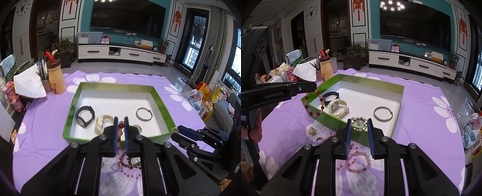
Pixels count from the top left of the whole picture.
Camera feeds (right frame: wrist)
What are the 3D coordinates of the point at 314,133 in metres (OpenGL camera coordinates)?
(-0.133, -0.103, -0.233)

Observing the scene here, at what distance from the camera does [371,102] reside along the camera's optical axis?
13.10 inches

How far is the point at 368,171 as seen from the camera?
0.153 meters

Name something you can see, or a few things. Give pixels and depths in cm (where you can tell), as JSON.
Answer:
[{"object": "silver bangle", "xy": [383, 114]}, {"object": "pink bead bracelet", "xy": [358, 163]}, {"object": "green box", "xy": [384, 86], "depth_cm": 31.8}, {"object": "cream watch", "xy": [338, 109], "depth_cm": 30.7}, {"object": "small brooch", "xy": [313, 130], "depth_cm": 22.9}, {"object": "silver ring", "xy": [319, 140]}]

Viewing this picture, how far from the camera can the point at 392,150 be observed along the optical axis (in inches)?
2.44

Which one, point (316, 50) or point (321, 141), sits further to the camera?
point (316, 50)

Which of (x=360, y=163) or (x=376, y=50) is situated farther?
(x=376, y=50)

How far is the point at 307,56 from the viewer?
2.747m

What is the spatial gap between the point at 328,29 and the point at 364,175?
3101 mm

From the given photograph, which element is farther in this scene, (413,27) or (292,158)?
(413,27)

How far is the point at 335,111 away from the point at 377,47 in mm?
1715

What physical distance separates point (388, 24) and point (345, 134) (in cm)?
211.5

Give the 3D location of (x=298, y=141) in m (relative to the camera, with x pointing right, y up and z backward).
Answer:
(-0.181, -0.127, -0.206)

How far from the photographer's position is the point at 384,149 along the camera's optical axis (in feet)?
0.225

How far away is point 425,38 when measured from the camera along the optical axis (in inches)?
49.24

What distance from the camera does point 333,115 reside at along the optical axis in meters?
0.270

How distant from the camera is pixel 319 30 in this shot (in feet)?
6.420

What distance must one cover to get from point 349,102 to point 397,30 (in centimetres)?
193.4
